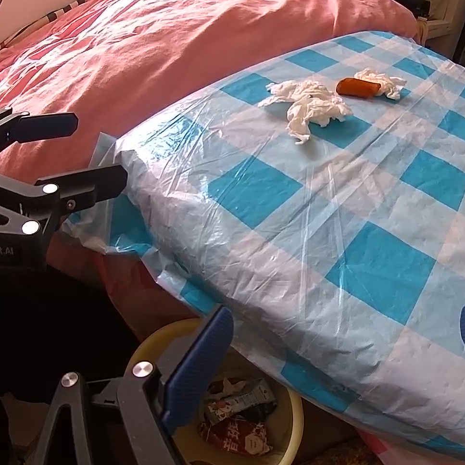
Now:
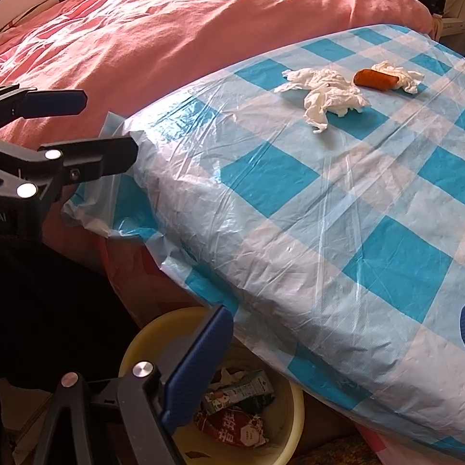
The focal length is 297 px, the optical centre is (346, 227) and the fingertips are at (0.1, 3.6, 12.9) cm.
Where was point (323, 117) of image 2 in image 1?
[305, 128]
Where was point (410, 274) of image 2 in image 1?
[393, 277]
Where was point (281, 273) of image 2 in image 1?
[266, 282]
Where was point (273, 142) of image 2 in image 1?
[258, 155]
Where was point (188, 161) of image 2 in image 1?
[177, 178]
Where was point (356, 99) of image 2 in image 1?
[337, 109]
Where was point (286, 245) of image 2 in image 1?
[270, 254]
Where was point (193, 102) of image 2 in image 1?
[181, 120]
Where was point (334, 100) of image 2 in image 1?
[315, 111]
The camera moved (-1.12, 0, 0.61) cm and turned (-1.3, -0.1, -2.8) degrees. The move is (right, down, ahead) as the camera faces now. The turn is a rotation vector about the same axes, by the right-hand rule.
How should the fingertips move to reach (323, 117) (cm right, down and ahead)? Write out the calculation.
Same point in image 1: (305, 128)
Lens distortion: small
Corrected for the turn = (305, 128) rotated by (1.3, 0.1, 2.8) degrees = (310, 119)
Shift in x = 310 - 323 = -13 px
Pixels from centre = 310 - 346 = -36 px
Depth = (focal length * move right - pixels from centre * move ahead) / shift = (297 * (-1.12) - (-36) * 0.61) / (-13) = (-332.64 - (-21.96)) / (-13) = -310.68 / (-13) = 23.9 cm
Right of the camera: about -1.9 cm
Down from the camera: about -9.3 cm
From the fingertips = (right, down, depth) - fingertips = (-1.9, -9.3, 23.9) - (0.1, 3.6, 12.9) = (-2.0, -12.9, 11.0) cm
Would the fingertips close on that exact spot? no
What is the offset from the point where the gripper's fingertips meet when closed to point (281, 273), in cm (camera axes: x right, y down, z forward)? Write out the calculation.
Same point in image 1: (266, 282)
Lens distortion: small
Corrected for the turn = (266, 282) rotated by (1.3, 0.1, 2.8) degrees = (264, 271)
Shift in x = 264 - 281 = -17 px
Pixels from centre = 264 - 346 = -82 px
Depth = (focal length * move right - pixels from centre * move ahead) / shift = (297 * (-1.12) - (-82) * 0.61) / (-17) = (-332.64 - (-50.02)) / (-17) = -282.62 / (-17) = 16.6 cm
Right of the camera = (x - centre x) * depth / focal length = (281 - 346) * 16.6 / 297 = -3.6 cm
Down from the camera = (y - centre y) * depth / focal length = (273 - 227) * 16.6 / 297 = 2.6 cm
From the fingertips = (right, down, depth) - fingertips = (-3.6, 2.6, 16.6) - (0.1, 3.6, 12.9) = (-3.7, -1.0, 3.7) cm
Would the fingertips close on that exact spot? no
